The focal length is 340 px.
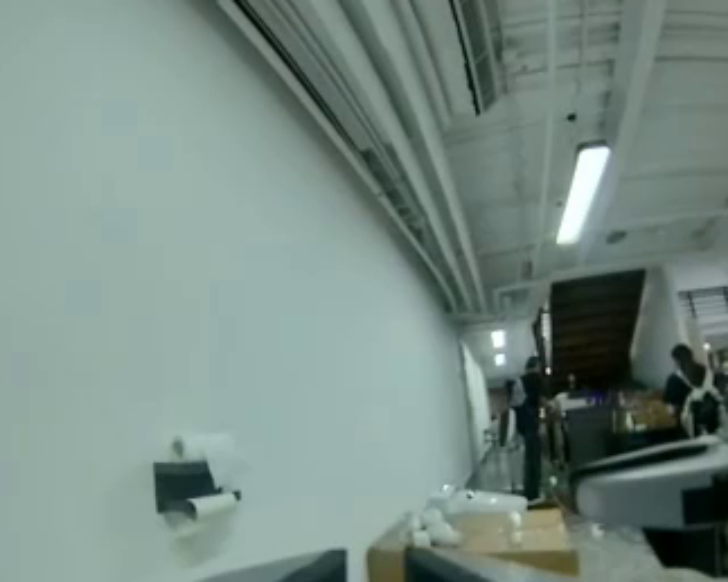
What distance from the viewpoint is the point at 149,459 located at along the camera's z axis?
0.529 m

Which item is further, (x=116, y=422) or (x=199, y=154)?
(x=199, y=154)

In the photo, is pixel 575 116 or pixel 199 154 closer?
pixel 199 154

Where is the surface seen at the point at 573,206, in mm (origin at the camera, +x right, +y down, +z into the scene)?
(1497, -674, 2317)

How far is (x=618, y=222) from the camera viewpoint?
2.861 m

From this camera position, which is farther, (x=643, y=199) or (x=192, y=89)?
(x=643, y=199)

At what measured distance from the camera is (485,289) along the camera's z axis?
413.7 cm

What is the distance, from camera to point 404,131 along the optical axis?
68.48 inches

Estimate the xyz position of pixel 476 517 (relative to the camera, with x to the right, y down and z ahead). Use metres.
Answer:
(0.624, 1.183, 1.495)

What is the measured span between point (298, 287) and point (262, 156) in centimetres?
49.1

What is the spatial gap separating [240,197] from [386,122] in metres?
0.940

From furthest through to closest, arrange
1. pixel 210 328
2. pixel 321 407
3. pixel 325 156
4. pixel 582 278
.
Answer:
pixel 582 278 > pixel 325 156 > pixel 321 407 > pixel 210 328

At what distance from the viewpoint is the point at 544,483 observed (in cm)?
302.4

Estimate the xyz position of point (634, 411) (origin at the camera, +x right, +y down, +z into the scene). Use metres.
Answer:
(2.763, 1.060, 2.765)

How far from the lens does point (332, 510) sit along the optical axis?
1.038 metres

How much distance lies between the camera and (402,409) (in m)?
1.959

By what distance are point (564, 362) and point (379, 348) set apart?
3.773 m

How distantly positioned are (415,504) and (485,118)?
2.461 meters

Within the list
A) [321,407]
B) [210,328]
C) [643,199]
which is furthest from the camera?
[643,199]

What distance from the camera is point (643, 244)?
3.159 meters

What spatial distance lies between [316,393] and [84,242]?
0.864 m

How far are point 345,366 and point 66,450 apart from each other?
1121 millimetres

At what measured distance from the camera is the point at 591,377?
433.3cm
